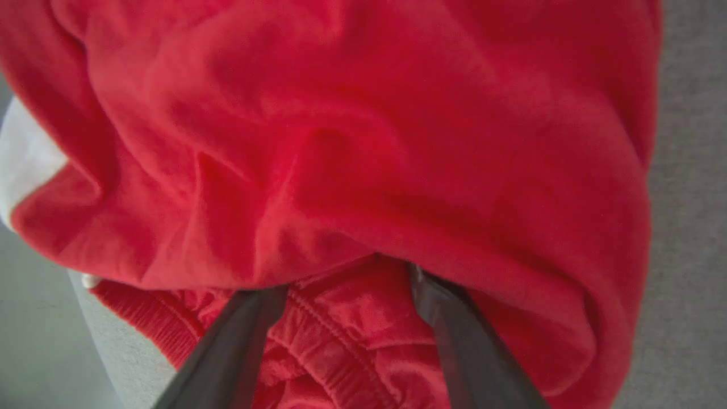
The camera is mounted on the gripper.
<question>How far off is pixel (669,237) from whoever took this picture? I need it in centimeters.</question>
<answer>8.8</answer>
